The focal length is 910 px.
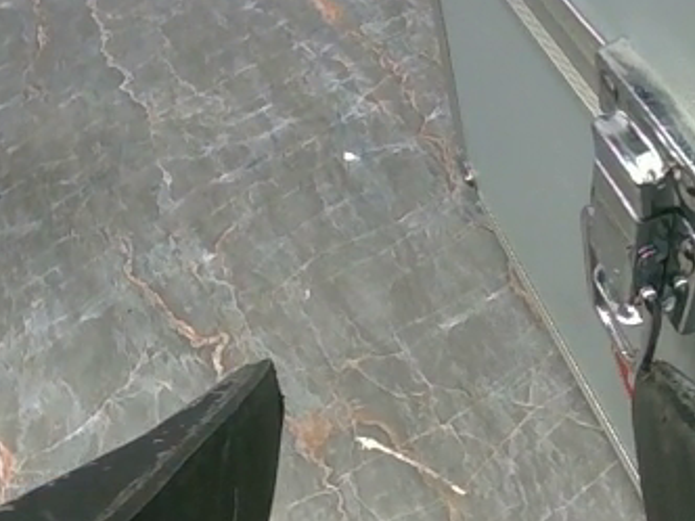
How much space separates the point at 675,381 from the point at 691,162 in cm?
3.3

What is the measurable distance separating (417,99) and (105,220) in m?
0.115

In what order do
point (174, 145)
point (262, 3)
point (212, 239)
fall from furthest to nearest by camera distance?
point (262, 3) → point (174, 145) → point (212, 239)

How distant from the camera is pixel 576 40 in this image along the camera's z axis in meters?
0.150

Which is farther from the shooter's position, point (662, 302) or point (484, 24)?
point (484, 24)

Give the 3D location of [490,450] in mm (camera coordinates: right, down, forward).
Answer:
(38, 49, 230)

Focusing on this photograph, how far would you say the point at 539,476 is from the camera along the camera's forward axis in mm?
222

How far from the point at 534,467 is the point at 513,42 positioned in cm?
10.6

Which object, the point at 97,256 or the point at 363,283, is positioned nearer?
the point at 363,283

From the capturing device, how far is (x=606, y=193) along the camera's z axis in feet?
0.442

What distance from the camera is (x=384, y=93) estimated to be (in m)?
0.330

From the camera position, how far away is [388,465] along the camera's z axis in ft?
0.771

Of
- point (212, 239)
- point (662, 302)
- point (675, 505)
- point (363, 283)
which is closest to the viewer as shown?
point (675, 505)

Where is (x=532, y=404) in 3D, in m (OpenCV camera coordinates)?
(0.050, 0.038, 0.236)

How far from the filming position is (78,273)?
1.007 ft

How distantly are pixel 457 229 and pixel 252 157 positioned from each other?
0.084 m

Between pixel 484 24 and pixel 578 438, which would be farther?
pixel 578 438

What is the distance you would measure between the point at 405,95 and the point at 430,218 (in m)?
0.062

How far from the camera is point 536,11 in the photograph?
16.7 centimetres

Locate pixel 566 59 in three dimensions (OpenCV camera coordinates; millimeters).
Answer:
(39, -36, 159)

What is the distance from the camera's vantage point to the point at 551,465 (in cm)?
22.3

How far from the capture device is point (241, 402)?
0.405 feet

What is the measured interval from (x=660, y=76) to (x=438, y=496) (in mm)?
135
